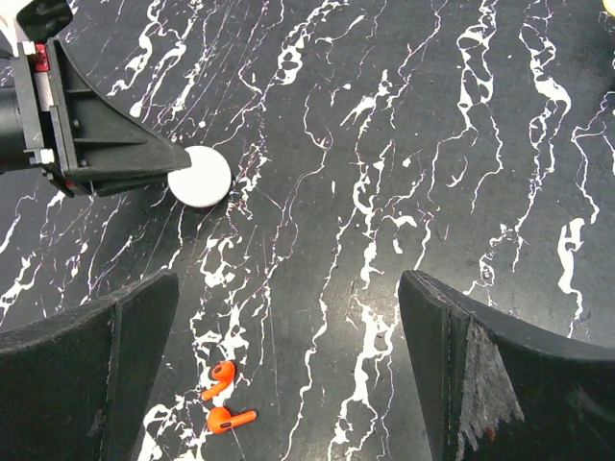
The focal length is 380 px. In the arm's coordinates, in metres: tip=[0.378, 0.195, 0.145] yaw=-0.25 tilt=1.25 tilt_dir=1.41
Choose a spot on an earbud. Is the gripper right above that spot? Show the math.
Earbud: pixel (221, 422)
Where the gripper would land: (339, 320)
Error right in the picture ~ -0.080 m
Error up in the picture ~ -0.066 m
Picture right, in the arm's axes = (cos(yaw), sin(yaw)) = (cos(-0.25), sin(-0.25)) = (0.969, -0.247)
Picture up, in the arm's axes = (-sin(yaw), cos(yaw)) = (0.247, 0.969)
Move = error right * picture right + error up * picture up = -0.080 * (0.969, -0.247) + (-0.066) * (0.247, 0.969) = (-0.094, -0.044) m
New position = tip + move = (0.378, 0.195) + (-0.094, -0.044) = (0.284, 0.151) m
Distance to move = sqrt((-0.094)**2 + (-0.044)**2) = 0.104 m
Lined up (within 0.02 m)? 0.104 >= 0.02, so no
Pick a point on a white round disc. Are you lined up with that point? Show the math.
White round disc: pixel (202, 184)
Where the gripper would land: (339, 320)
Error right in the picture ~ -0.103 m
Error up in the picture ~ 0.108 m
Picture right, in the arm's axes = (cos(yaw), sin(yaw)) = (cos(-0.25), sin(-0.25)) = (0.969, -0.247)
Picture up, in the arm's axes = (-sin(yaw), cos(yaw)) = (0.247, 0.969)
Move = error right * picture right + error up * picture up = -0.103 * (0.969, -0.247) + 0.108 * (0.247, 0.969) = (-0.073, 0.130) m
New position = tip + move = (0.378, 0.195) + (-0.073, 0.130) = (0.305, 0.325) m
Distance to move = sqrt((-0.073)**2 + 0.130**2) = 0.149 m
Lined up (within 0.02 m)? 0.149 >= 0.02, so no
